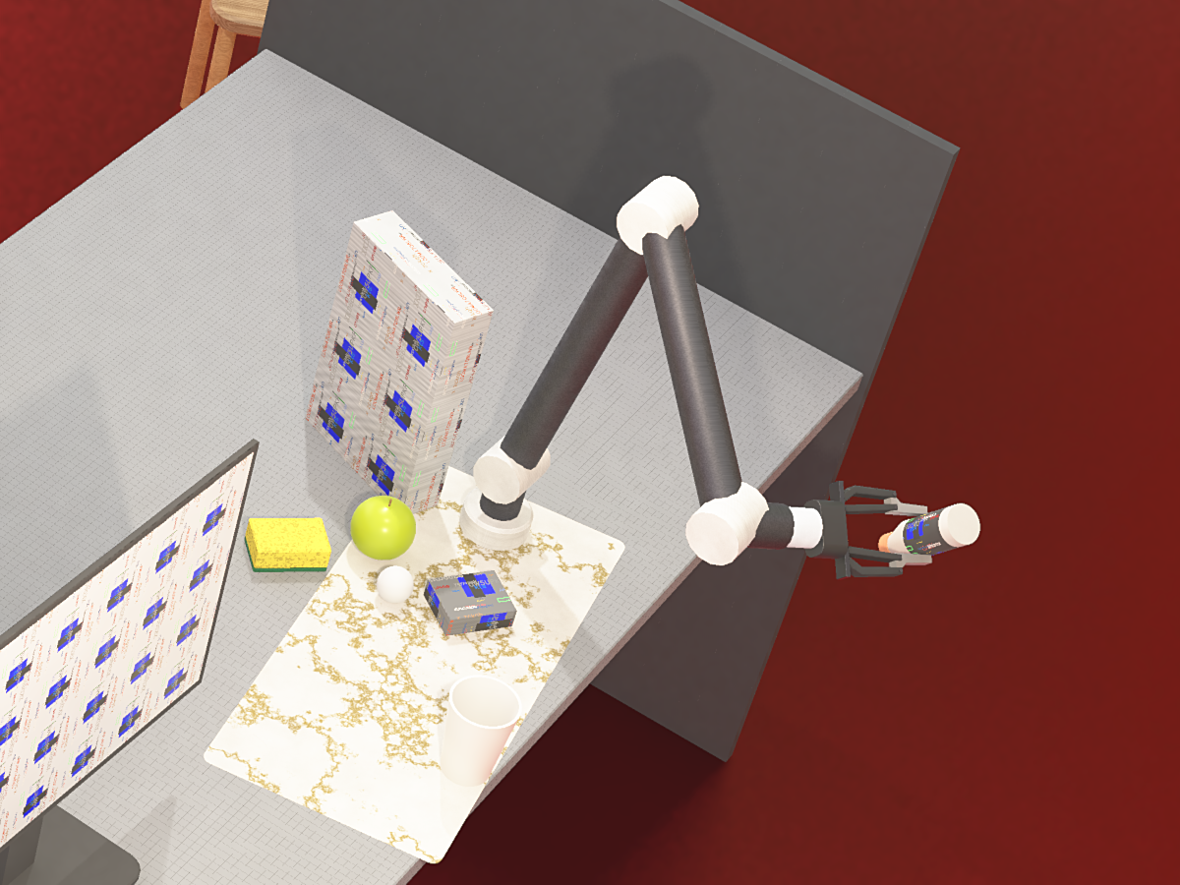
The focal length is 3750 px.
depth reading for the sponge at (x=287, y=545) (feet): 14
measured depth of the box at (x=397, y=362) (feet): 14
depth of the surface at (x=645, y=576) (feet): 15
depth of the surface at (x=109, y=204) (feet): 16
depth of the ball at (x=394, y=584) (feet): 14
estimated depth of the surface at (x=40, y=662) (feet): 12
